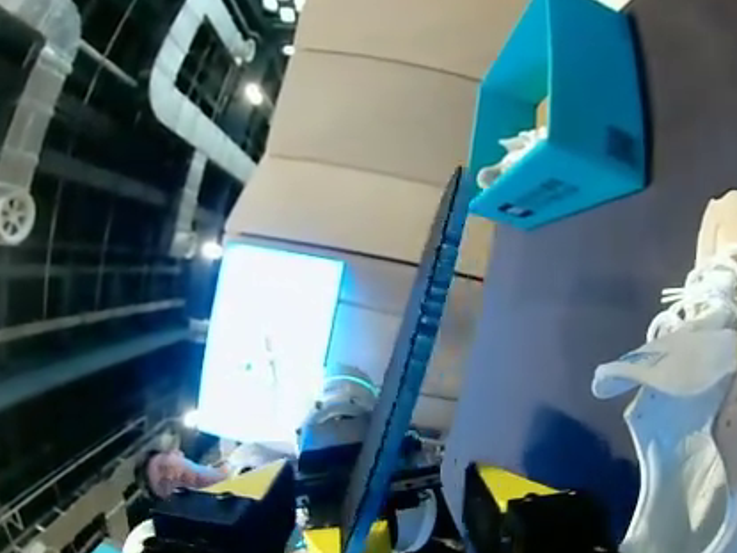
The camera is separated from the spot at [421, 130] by 228.1 centimetres.
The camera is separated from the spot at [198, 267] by 658.9 centimetres.
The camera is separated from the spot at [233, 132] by 607.0 centimetres.
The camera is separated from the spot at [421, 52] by 221.6 centimetres.
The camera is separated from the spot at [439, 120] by 227.3 centimetres.
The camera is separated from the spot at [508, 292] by 73.5 centimetres.
